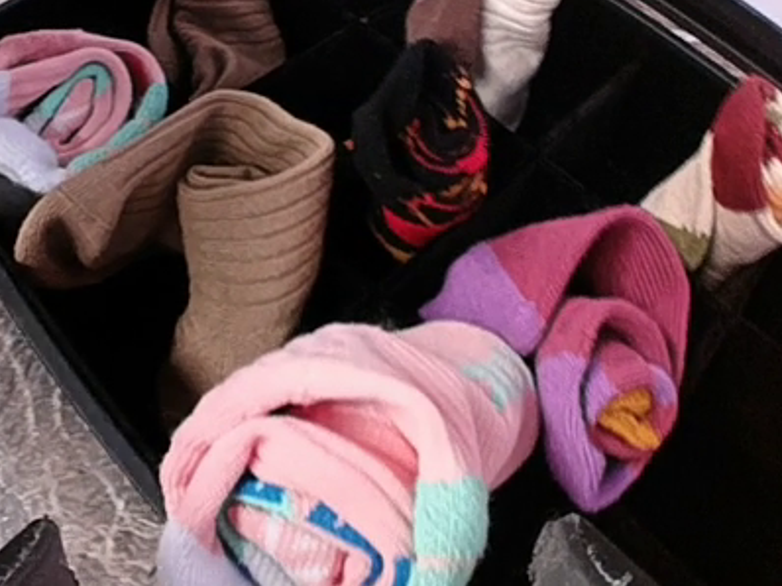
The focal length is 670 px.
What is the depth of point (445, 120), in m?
0.180
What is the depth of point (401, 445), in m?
0.110
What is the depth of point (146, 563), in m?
0.195
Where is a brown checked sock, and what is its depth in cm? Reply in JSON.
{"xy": [232, 172], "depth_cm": 18.3}
